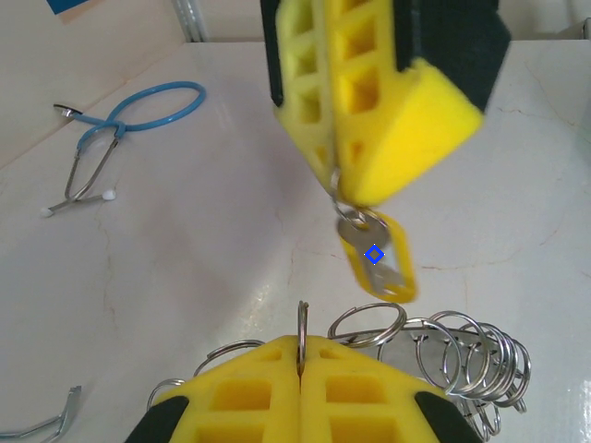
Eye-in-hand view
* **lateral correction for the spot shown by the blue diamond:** 20 millimeters to the right
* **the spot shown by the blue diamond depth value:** 103 millimeters
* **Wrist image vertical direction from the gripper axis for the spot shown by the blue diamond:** Up
